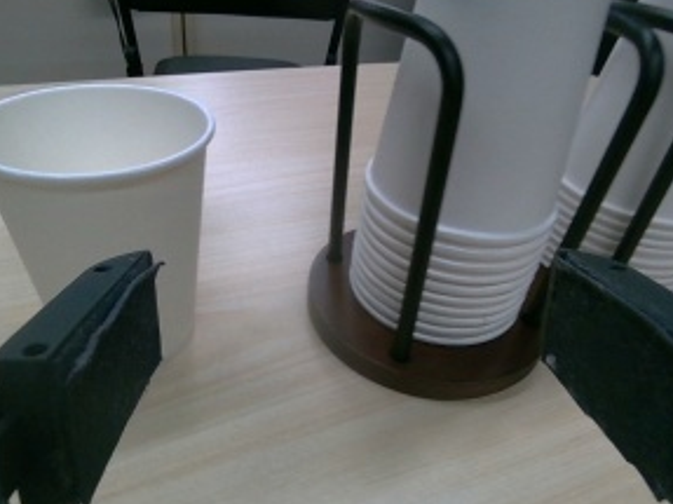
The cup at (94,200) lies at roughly 138 mm from the camera.
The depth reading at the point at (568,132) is 171 mm.
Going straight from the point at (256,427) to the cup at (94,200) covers 96 mm.
